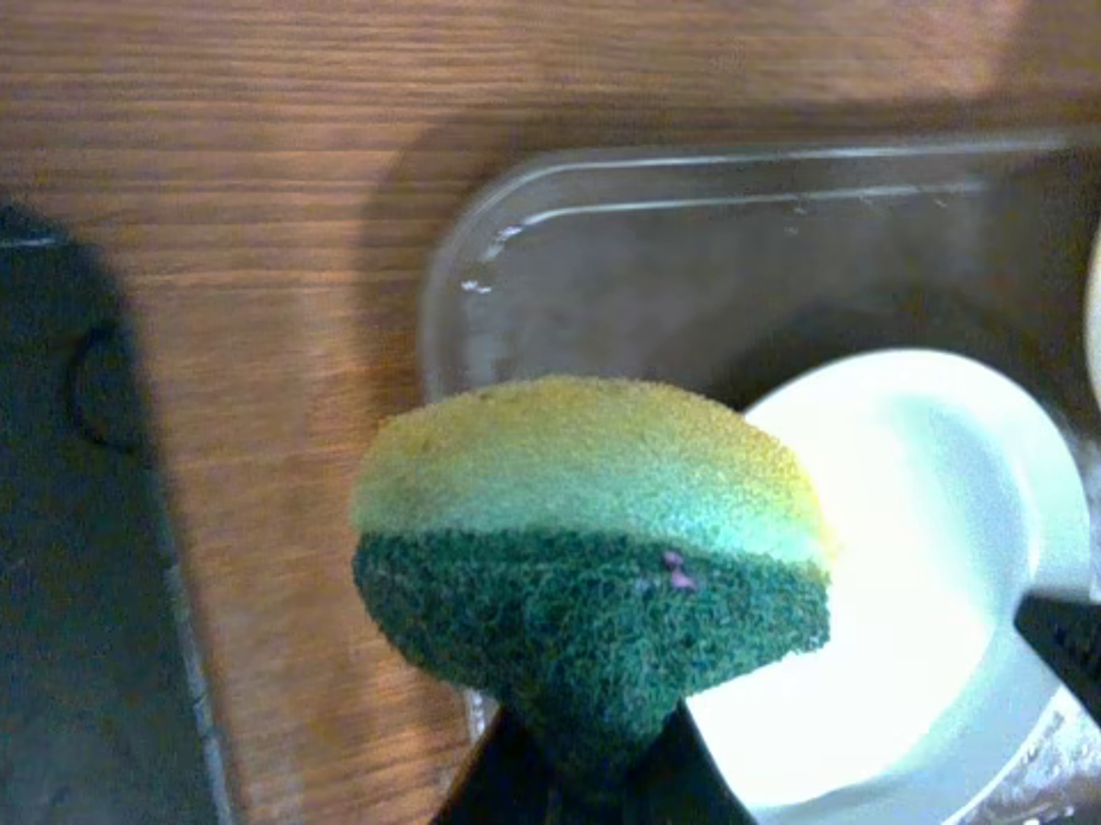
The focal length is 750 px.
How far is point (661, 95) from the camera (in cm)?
22.1
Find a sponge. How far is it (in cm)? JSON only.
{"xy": [595, 553], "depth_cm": 7.4}
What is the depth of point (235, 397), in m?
0.200
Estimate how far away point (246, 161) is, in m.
0.191
